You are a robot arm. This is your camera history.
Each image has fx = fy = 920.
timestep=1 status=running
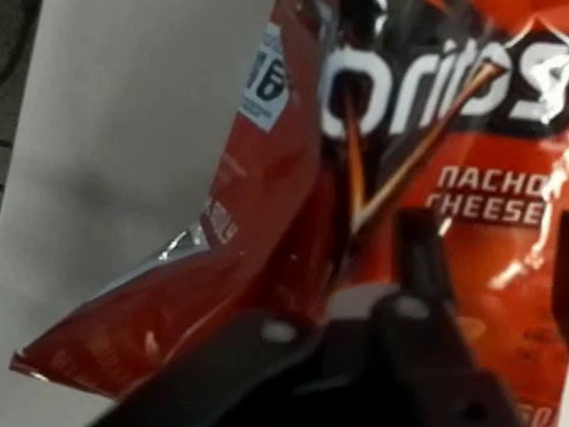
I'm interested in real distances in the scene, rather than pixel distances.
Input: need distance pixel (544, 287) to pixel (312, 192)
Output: 5.6 cm
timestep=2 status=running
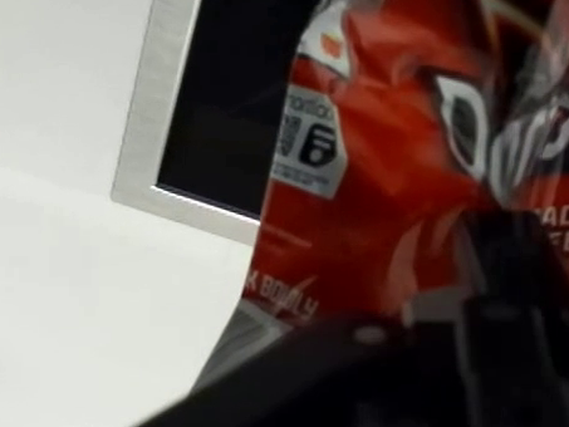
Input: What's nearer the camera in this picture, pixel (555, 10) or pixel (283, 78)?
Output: pixel (555, 10)
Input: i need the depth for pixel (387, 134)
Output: 16.5 cm
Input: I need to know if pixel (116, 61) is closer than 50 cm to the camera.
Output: yes
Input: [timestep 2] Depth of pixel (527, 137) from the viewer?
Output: 15.5 cm
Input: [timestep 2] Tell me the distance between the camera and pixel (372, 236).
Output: 17.0 cm
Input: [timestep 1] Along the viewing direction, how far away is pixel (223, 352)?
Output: 11.6 cm
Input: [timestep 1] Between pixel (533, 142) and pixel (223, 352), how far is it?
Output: 8.9 cm
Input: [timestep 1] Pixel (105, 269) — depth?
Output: 25.0 cm
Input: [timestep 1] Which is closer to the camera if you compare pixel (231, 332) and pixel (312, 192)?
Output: pixel (231, 332)
